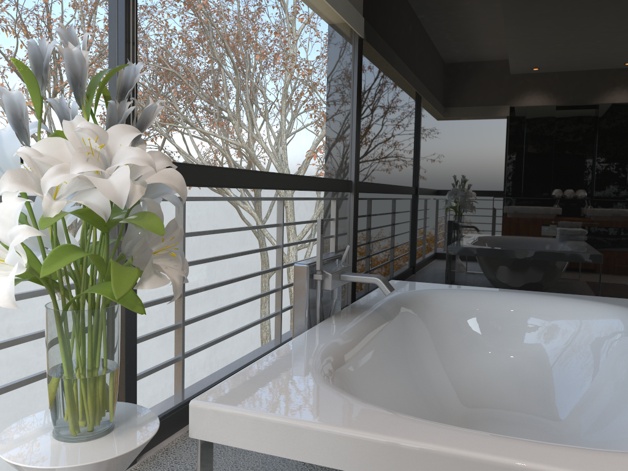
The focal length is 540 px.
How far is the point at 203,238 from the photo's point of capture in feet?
10.6

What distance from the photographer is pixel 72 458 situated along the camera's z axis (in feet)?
3.26

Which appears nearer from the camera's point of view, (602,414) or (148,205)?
(148,205)

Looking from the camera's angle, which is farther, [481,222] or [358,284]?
[358,284]

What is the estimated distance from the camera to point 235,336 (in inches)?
138

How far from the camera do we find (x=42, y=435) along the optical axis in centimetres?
108

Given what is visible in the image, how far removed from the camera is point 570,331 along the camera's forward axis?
97.8 inches

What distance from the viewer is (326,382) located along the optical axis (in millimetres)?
1361

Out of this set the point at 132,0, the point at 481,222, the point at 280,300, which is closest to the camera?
the point at 132,0

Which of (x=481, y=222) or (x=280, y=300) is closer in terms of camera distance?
(x=481, y=222)

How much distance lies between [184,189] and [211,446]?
25.1 inches

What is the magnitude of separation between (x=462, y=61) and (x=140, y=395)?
3082 mm

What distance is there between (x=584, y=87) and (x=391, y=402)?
282 cm

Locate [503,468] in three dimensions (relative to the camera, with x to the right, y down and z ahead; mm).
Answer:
(338, 427, 973)

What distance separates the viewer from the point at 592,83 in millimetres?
3655

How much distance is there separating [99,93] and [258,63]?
18807mm

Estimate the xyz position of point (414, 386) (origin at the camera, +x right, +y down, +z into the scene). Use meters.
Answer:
(0.41, 0.63, 2.20)

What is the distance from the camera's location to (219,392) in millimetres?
1270

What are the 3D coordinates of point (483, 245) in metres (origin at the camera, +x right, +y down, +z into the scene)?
(1.24, 0.11, 3.96)

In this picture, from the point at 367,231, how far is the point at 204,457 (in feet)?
10.3

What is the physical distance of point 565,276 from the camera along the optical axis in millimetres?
3776

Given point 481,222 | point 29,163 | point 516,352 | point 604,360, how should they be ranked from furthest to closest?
point 481,222, point 516,352, point 604,360, point 29,163

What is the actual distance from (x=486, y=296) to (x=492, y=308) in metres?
0.07
